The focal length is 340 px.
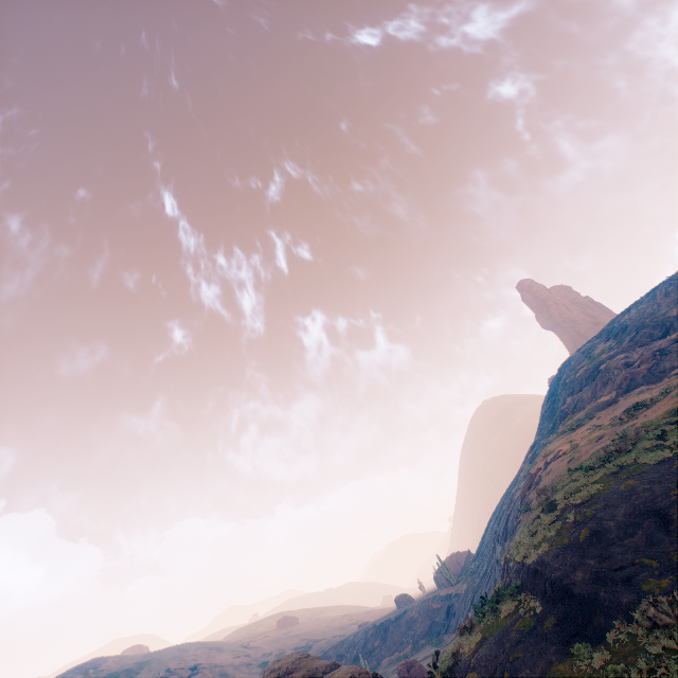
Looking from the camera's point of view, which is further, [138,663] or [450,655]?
[138,663]

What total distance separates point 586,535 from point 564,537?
98cm

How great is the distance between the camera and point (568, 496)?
52.1 feet

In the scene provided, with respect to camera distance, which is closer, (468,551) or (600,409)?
(600,409)

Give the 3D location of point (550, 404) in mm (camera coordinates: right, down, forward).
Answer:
(35263, 10871, 56562)

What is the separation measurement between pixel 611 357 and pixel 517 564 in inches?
1410

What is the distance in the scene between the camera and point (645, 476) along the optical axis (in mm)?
13844

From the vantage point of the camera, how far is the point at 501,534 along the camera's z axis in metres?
33.6

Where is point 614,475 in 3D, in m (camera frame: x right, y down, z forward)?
(12.26, 6.05, 15.05)

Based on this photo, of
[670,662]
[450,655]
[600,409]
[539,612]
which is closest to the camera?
[670,662]

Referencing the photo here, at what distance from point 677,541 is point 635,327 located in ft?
140

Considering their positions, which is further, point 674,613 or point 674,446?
point 674,446

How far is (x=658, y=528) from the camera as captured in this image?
1148 centimetres

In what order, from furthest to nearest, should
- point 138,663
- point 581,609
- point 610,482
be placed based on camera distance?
point 138,663 → point 610,482 → point 581,609

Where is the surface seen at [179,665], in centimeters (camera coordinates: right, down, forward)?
(-2822, 5784, 6000)

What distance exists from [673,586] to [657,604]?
912 mm

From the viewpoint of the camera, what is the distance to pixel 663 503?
1203cm

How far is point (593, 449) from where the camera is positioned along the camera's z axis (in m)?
21.8

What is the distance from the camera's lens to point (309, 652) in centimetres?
5988

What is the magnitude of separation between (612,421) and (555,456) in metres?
5.53

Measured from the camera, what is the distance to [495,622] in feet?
42.0

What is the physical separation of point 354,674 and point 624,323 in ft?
174

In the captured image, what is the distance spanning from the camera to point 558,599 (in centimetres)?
1165
